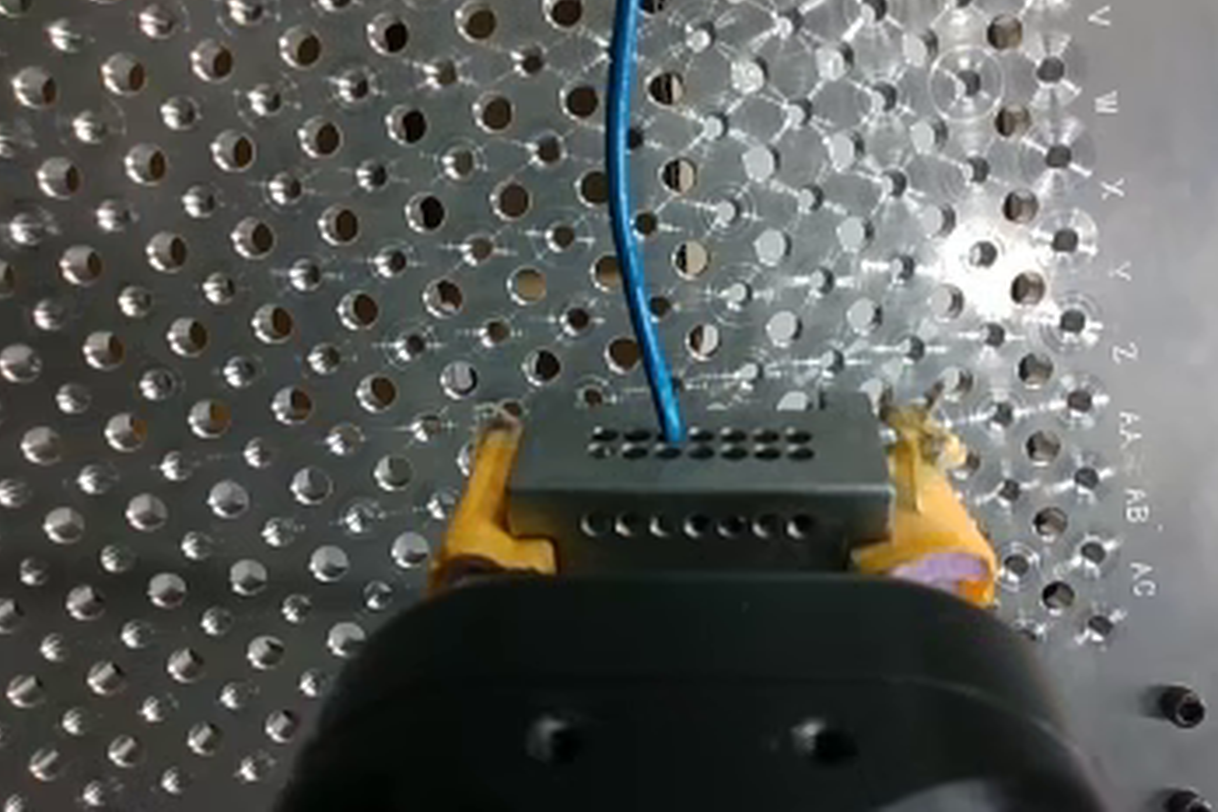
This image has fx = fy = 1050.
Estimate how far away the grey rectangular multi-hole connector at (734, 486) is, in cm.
12.1
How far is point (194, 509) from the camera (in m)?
0.271
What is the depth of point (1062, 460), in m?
0.280
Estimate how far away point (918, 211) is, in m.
0.265
